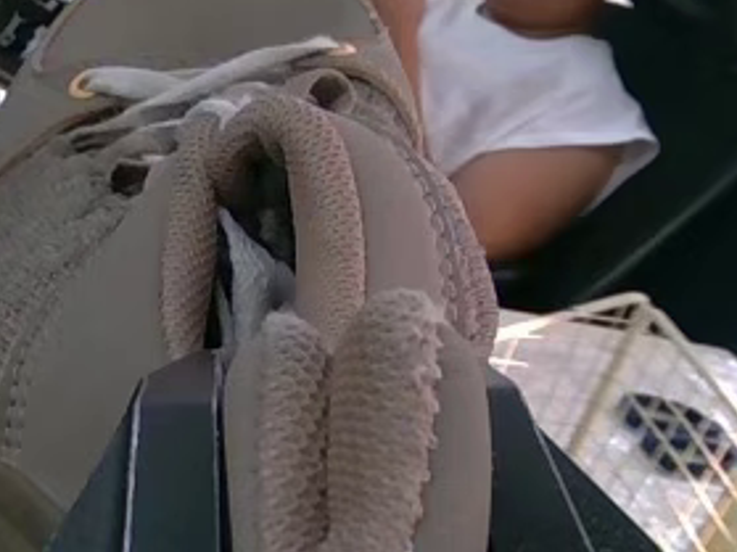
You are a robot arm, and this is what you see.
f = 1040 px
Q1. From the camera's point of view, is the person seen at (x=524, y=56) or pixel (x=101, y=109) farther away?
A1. the person seen at (x=524, y=56)

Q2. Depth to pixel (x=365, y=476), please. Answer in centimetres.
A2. 6.4 cm

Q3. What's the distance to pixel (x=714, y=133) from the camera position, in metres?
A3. 1.008 m

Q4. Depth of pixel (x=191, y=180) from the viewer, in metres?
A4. 0.104 m

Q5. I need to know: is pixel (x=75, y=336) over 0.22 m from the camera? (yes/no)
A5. no

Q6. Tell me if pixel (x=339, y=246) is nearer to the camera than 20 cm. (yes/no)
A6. yes

